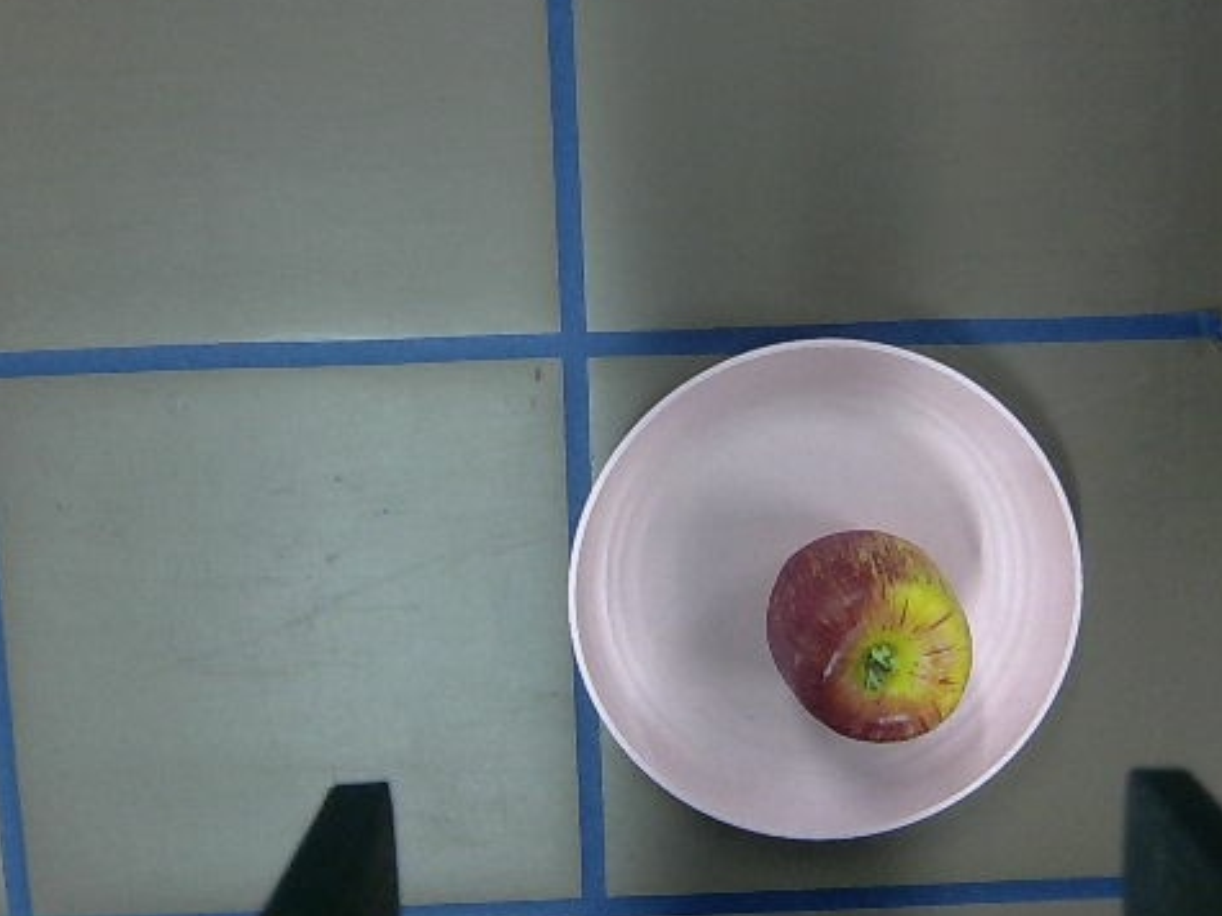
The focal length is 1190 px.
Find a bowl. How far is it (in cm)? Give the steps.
Pixel: (796, 443)
Edge pixels: (569, 589), (1081, 589)
Size in the image = 1081 - 569 = 512 px
Actual size ~ 19.8 cm
Depth = focal length * actual size / size in the image = 1190 * 19.8 / 512 = 46.0 cm
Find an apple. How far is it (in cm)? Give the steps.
Pixel: (865, 618)
Edge pixels: (819, 538), (917, 734)
Size in the image = sqrt((917 - 819)**2 + (734 - 538)**2) = 219 px
Actual size ~ 7.6 cm
Depth = focal length * actual size / size in the image = 1190 * 7.6 / 219 = 41.3 cm
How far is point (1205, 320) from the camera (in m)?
0.47
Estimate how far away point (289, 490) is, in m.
0.47
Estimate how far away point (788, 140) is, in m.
0.46
